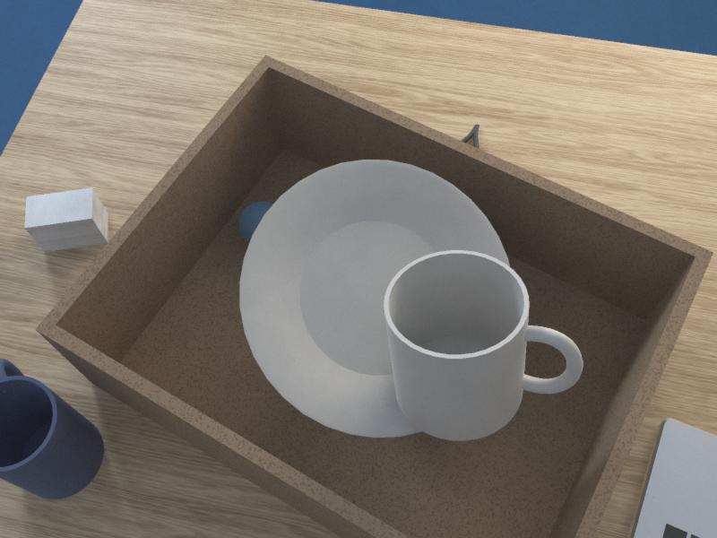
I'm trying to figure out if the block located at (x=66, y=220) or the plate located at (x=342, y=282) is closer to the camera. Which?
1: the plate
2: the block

1

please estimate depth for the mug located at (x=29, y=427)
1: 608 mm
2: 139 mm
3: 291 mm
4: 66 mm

1

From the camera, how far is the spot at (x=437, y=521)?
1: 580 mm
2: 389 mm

1

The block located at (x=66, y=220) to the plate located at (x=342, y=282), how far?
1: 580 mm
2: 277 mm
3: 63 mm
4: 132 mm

2

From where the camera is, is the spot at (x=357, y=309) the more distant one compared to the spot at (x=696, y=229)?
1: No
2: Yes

1

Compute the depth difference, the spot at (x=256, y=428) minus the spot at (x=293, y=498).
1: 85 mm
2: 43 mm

1

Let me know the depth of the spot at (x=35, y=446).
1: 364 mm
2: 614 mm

2

